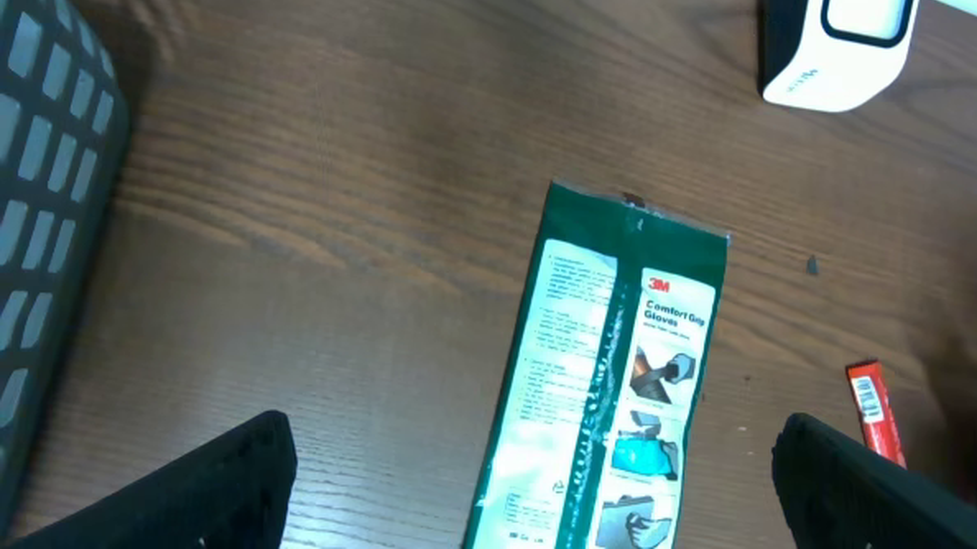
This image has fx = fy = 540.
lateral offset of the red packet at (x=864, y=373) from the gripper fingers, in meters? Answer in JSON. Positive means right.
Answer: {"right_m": 0.258}
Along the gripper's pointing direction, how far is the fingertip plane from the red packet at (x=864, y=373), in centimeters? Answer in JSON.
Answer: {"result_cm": 25.7}
